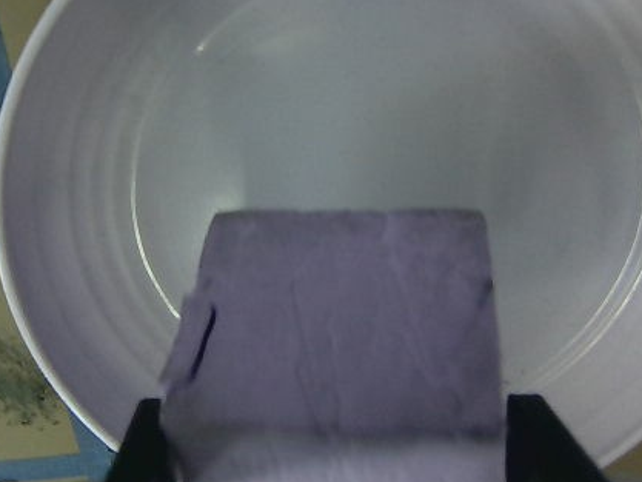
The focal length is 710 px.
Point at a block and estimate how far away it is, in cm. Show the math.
Location: (339, 371)
Edges: (162, 374), (499, 374)
Size in the image = 499 - 162 = 337 px
Actual size ≈ 6.2 cm
Depth = focal length * actual size / size in the image = 710 * 6.2 / 337 = 13.1 cm
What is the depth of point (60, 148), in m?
0.18
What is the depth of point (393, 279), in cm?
14.6
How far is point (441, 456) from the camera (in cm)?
12.3
